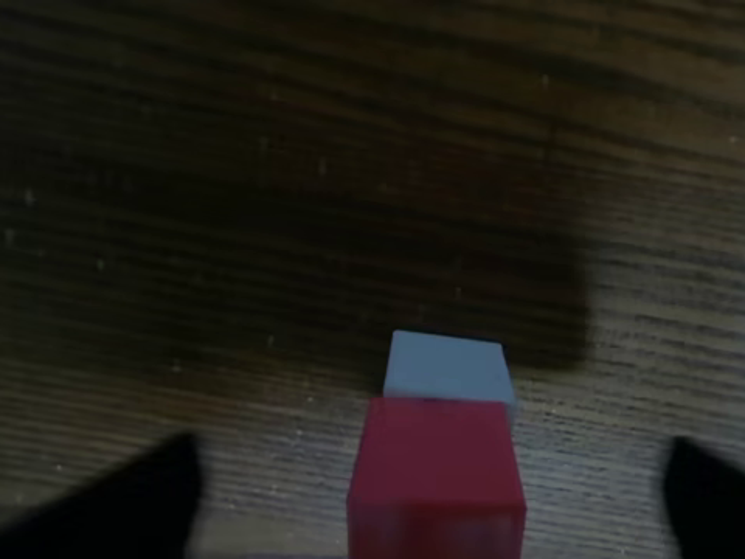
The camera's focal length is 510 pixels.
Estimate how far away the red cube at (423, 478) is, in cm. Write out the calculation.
True size ≈ 2.8 cm
Endpoints: (353, 478), (519, 478)
Apparent size = 519 − 353 = 166 px
Distance = focal length × true size ÷ apparent size = 510 × 2.8 ÷ 166 = 8.6 cm
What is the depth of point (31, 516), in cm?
6.5
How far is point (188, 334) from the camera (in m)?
0.120
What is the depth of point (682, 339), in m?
0.119
